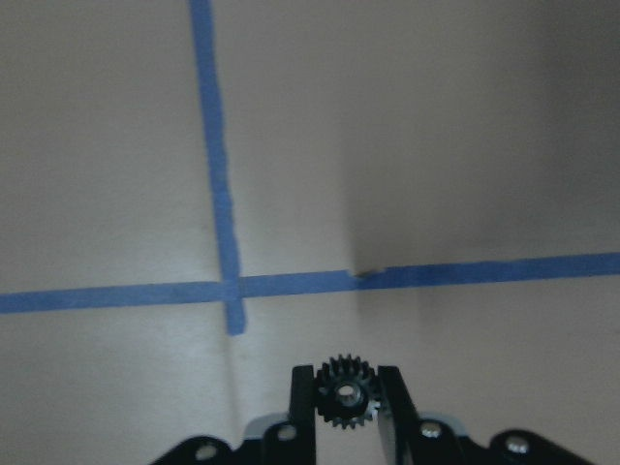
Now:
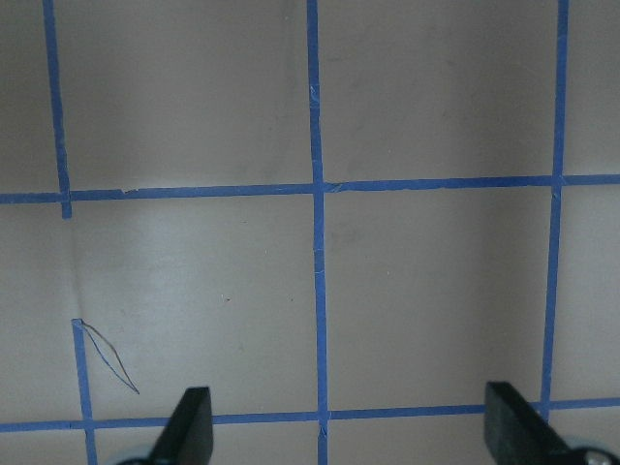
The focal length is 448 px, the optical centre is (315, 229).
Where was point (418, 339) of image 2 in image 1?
out of view
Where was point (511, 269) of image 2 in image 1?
out of view
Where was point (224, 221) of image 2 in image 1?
[571, 327]
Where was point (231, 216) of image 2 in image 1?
[586, 316]
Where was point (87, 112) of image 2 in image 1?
[281, 108]
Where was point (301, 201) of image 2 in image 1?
out of view
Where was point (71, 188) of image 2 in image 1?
[246, 269]
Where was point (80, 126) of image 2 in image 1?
[267, 138]
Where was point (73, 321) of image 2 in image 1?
out of view
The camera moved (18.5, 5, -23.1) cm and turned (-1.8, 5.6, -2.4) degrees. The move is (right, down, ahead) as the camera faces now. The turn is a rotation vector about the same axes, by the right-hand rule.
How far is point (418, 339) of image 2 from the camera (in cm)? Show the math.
Match in image 1: out of view, so can't triangulate
Depth by eye ≈ 47.1 cm
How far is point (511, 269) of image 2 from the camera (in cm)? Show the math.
Match in image 1: out of view, so can't triangulate
Depth by eye ≈ 46.3 cm
